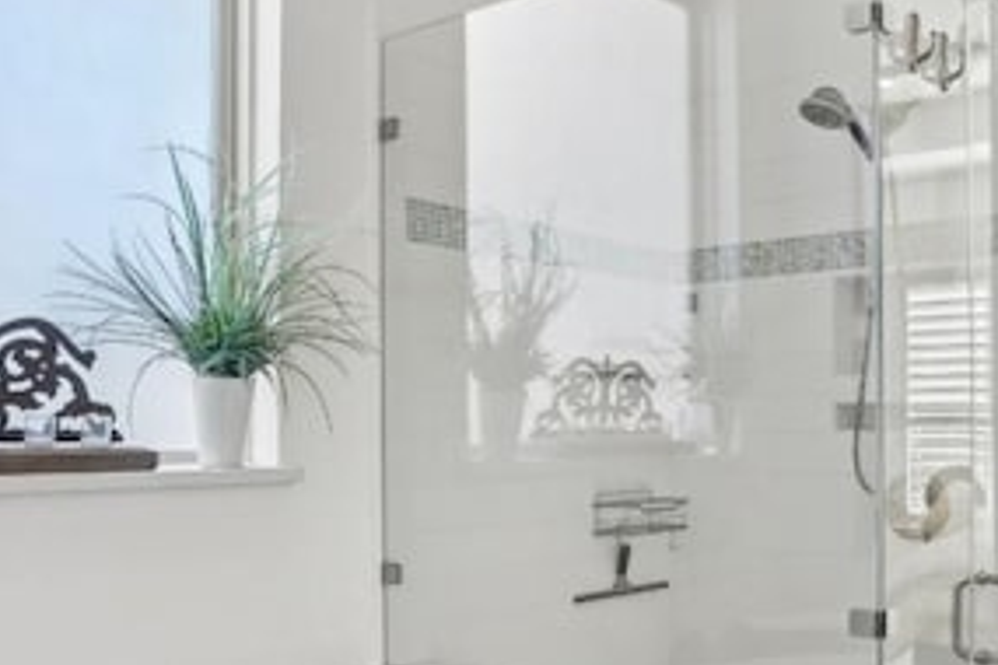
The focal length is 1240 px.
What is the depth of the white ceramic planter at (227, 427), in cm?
220.7
